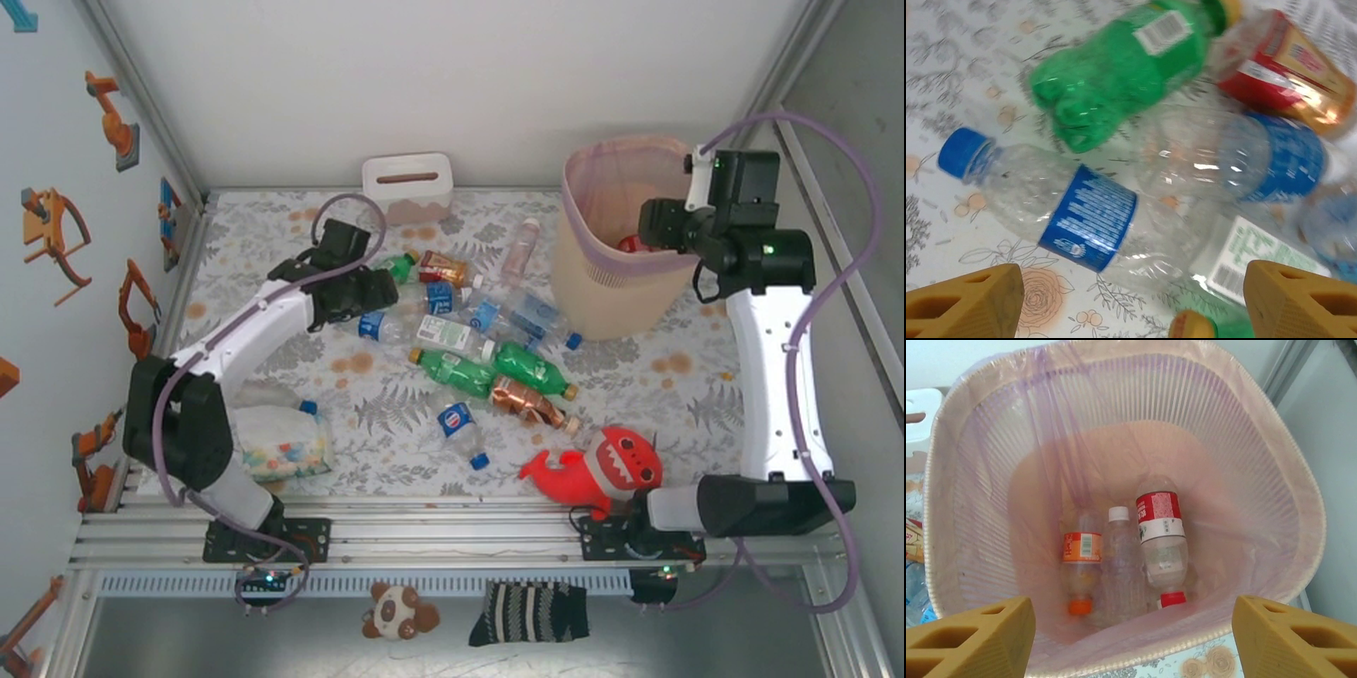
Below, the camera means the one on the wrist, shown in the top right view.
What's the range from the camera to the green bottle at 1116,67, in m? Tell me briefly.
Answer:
The depth of the green bottle at 1116,67 is 0.173 meters.
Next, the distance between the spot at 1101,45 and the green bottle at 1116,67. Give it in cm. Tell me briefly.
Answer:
The spot at 1101,45 and the green bottle at 1116,67 are 1.7 centimeters apart.
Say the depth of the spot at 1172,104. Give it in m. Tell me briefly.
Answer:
The camera sees the spot at 1172,104 at a depth of 0.244 meters.
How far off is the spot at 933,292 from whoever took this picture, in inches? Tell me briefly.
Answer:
From the viewpoint of this photo, the spot at 933,292 is 2.8 inches away.
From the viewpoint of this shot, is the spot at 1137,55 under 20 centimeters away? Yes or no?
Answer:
Yes.
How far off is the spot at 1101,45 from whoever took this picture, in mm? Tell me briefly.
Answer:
The spot at 1101,45 sits 176 millimeters from the camera.
